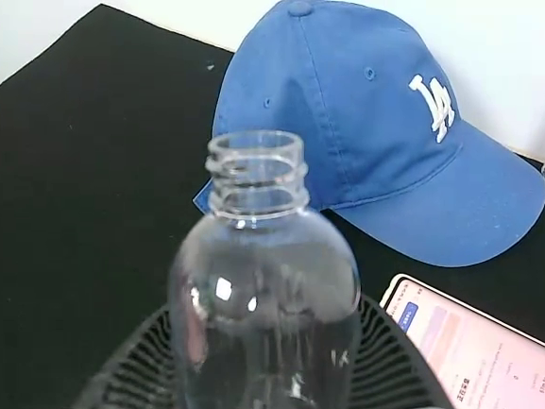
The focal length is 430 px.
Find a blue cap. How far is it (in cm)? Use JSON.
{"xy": [366, 142], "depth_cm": 27.4}
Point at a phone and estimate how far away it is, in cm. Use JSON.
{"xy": [498, 368], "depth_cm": 26.0}
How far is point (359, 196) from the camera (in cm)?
30.1
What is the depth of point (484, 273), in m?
0.289
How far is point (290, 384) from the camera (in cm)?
9.8
